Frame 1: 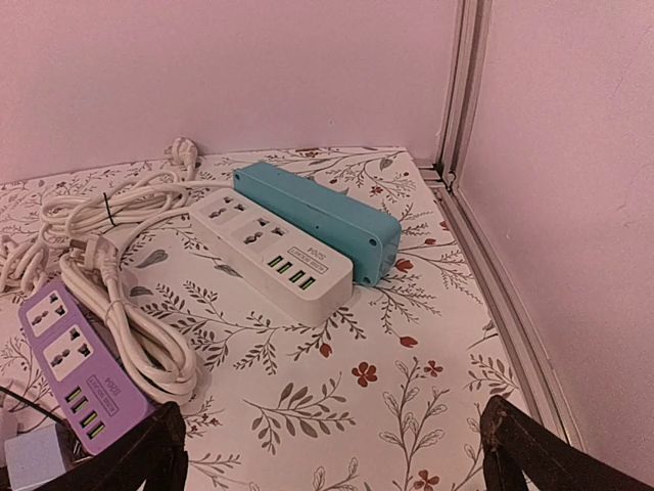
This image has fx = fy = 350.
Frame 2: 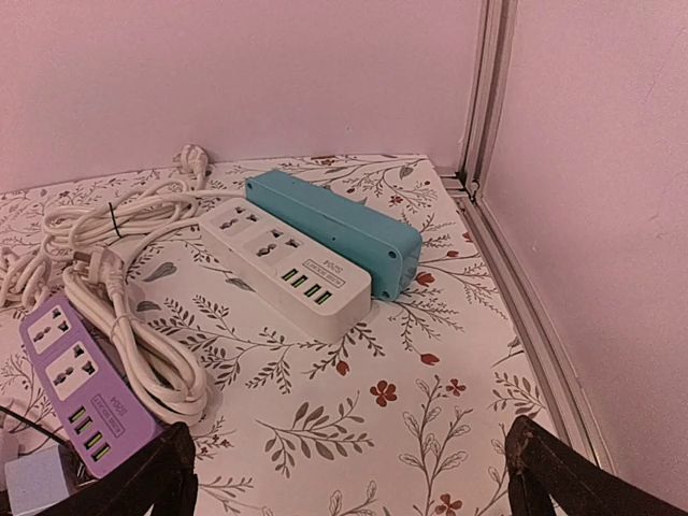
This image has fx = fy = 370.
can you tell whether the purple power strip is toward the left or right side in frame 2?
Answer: left
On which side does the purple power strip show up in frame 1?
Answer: left
